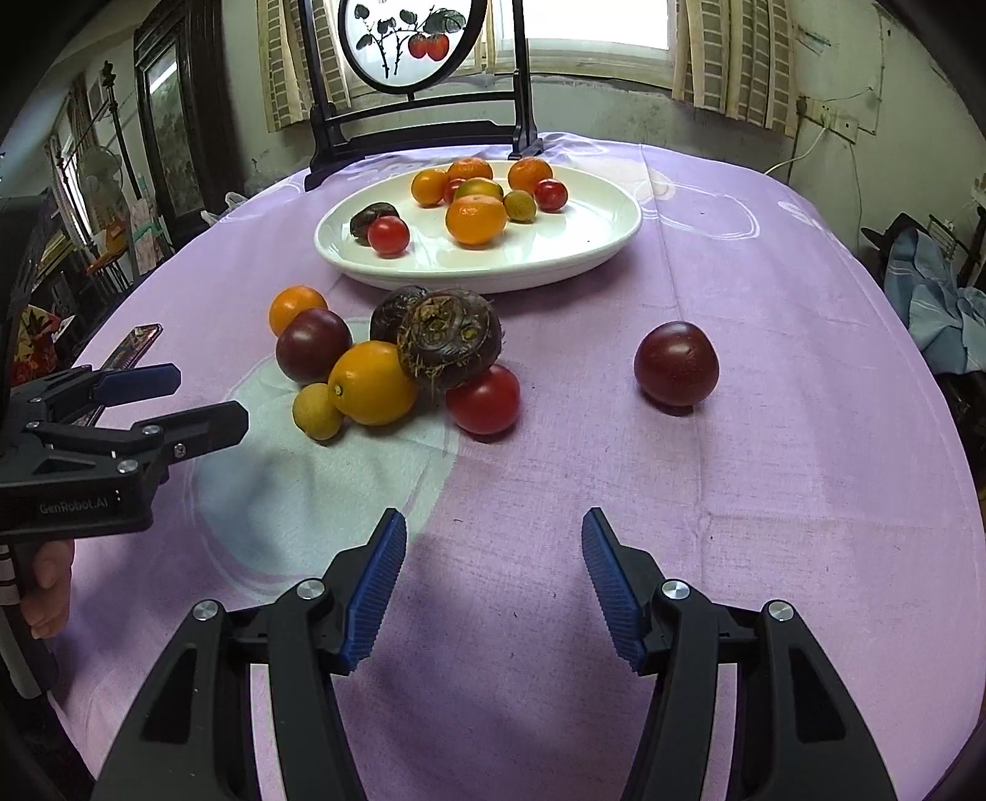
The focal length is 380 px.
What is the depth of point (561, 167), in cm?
31.8
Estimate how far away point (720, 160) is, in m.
0.757
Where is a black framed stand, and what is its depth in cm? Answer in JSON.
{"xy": [337, 151], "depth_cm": 49.1}
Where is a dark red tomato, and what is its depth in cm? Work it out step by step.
Position in the image: (484, 407)
Edges: (455, 423), (519, 386)
Apparent size = √((519 − 455)² + (423 − 386)²) = 74 px
Physical size ≈ 3.0 cm
Depth = focal length × physical size ÷ apparent size = 380 × 3.0 ÷ 74 = 15.4 cm
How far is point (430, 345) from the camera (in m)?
0.136
